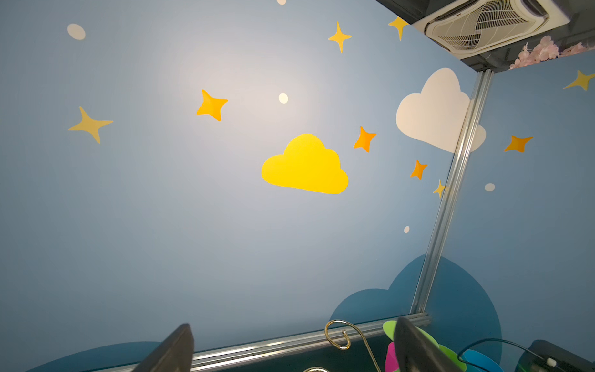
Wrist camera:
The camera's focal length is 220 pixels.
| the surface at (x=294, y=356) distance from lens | 0.62 meters |
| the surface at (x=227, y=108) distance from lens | 0.46 meters |
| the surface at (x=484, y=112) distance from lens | 0.77 meters |
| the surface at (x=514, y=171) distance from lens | 0.68 meters |
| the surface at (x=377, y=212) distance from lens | 0.69 meters |
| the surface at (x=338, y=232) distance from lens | 0.64 meters |
